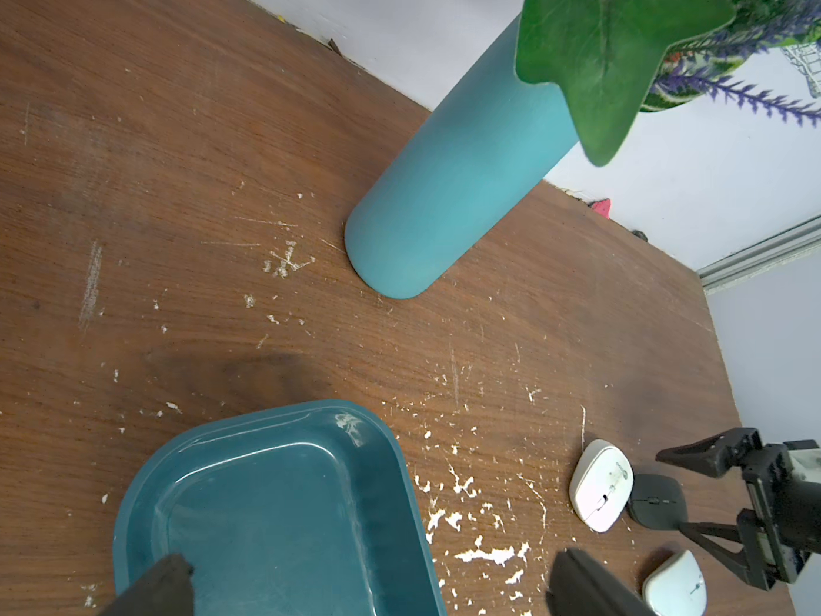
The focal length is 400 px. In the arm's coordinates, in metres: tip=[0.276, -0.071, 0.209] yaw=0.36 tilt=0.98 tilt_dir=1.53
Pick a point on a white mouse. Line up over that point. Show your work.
White mouse: pixel (601, 481)
Spot straight below the gripper: (216, 546)
Offset right in the image ≈ 0.372 m
Offset up in the image ≈ 0.048 m
Image right, in the arm's axes = (cos(yaw), sin(yaw)) = (cos(0.36), sin(0.36)) = (0.936, 0.352)
Image up, in the arm's axes = (-sin(yaw), cos(yaw)) = (-0.352, 0.936)
Move = offset right × image right + offset up × image up = 0.372 × (0.936, 0.352) + 0.048 × (-0.352, 0.936) = (0.331, 0.176) m
Goal = tip + move = (0.276, -0.071) + (0.331, 0.176) = (0.607, 0.105) m
Distance to move = √(0.331² + 0.176²) = 0.375 m
Lined up already (within 0.02 m)? 0.375 ≥ 0.02, so no
